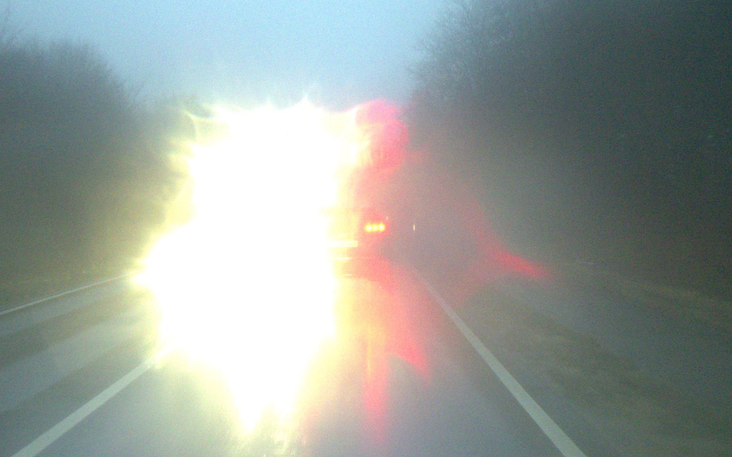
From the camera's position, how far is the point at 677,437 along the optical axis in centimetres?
903

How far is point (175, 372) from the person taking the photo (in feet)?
40.5

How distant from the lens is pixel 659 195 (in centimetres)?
4217

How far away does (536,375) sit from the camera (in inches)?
467

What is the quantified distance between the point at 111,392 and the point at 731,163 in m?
26.9

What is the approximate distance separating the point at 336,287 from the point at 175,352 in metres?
7.95

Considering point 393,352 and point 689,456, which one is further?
point 393,352

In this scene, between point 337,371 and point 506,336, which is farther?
point 337,371

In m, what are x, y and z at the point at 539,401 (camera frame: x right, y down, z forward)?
(1.35, 1.34, 10.25)

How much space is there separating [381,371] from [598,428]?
1200 cm

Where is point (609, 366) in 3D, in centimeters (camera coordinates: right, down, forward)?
(232, 130, 1259)

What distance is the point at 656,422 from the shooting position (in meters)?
9.57

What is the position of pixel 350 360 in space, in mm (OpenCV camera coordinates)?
(-247, 2132, 21474)

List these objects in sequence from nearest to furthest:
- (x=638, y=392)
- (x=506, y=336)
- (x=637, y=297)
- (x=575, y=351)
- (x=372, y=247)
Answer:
(x=638, y=392), (x=575, y=351), (x=506, y=336), (x=372, y=247), (x=637, y=297)

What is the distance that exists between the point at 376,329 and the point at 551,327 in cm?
570

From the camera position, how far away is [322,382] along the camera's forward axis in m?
21.5

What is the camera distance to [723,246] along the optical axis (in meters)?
36.7

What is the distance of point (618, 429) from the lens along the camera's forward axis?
9.60 metres

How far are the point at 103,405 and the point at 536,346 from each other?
6.19m

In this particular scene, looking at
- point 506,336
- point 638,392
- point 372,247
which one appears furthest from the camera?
point 372,247

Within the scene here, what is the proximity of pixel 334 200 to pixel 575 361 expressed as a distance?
352 inches

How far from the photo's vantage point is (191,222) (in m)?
49.0

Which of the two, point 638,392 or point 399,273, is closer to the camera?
point 638,392
